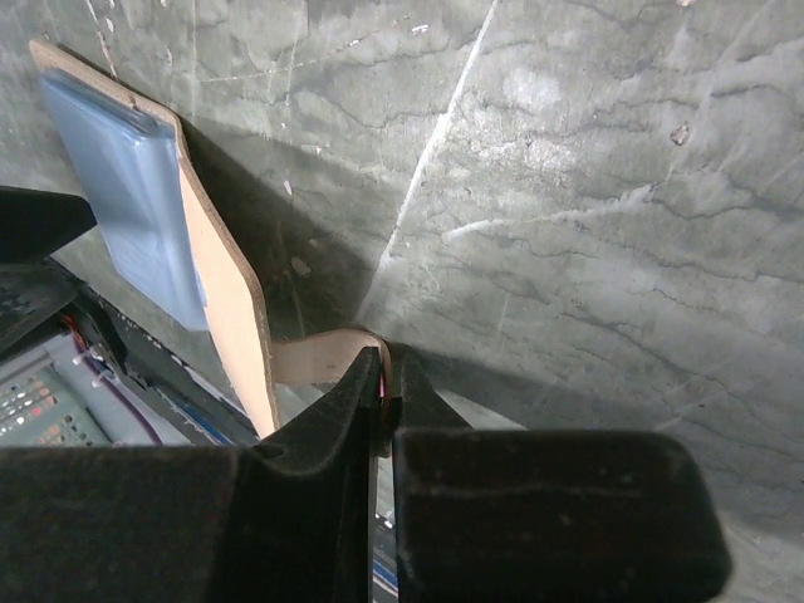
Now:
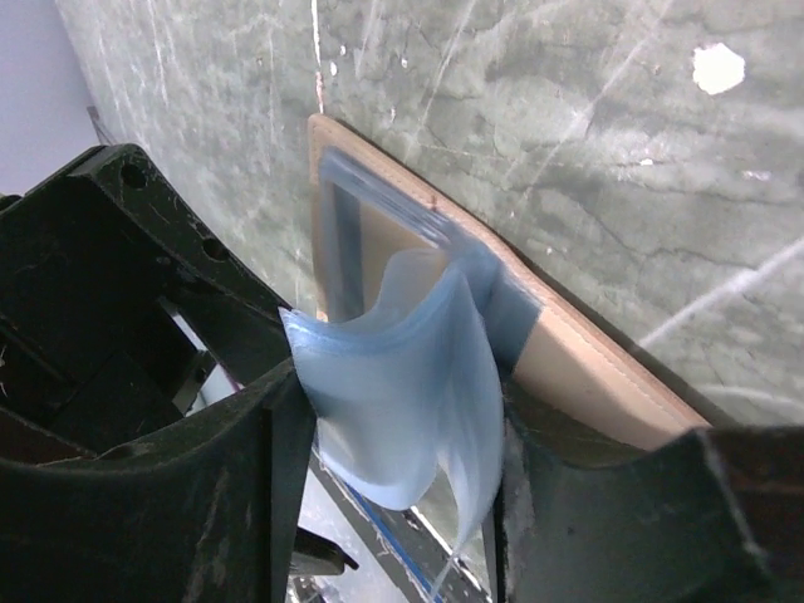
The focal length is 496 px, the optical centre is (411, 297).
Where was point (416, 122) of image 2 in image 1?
[190, 59]
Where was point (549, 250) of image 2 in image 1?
[318, 149]
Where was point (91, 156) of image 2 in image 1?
moved
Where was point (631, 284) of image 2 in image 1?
[379, 159]
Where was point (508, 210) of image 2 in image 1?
[279, 122]
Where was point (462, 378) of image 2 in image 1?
moved
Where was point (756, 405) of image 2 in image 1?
[484, 233]
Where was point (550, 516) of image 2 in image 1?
on the gripper
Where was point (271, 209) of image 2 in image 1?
hidden
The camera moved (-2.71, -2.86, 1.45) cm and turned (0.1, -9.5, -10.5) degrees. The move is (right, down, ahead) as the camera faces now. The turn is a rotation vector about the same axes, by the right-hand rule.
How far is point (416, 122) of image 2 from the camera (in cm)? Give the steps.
Match in image 1: (190, 59)
Lens distortion: small
Corrected for the turn = (190, 59) rotated by (-0.1, 9.5, 10.5) degrees = (326, 45)
Shift in x = 326 - 416 = -90 px
Pixels from centre = 326 - 411 = -85 px
Depth = (focal length * move right - pixels from centre * move ahead) / shift = (496 * (-2.71) - (-85) * 1.45) / (-90) = (-1344.16 - (-123.25)) / (-90) = -1220.91 / (-90) = 13.6 cm
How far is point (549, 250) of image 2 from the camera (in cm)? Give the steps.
Match in image 1: (318, 149)
Lens distortion: small
Corrected for the turn = (318, 149) rotated by (-0.1, 9.5, 10.5) degrees = (429, 145)
Shift in x = 429 - 549 = -120 px
Pixels from centre = 429 - 411 = 18 px
Depth = (focal length * move right - pixels from centre * move ahead) / shift = (496 * (-2.71) - 18 * 1.45) / (-120) = (-1344.16 - 26.1) / (-120) = -1370.26 / (-120) = 11.4 cm
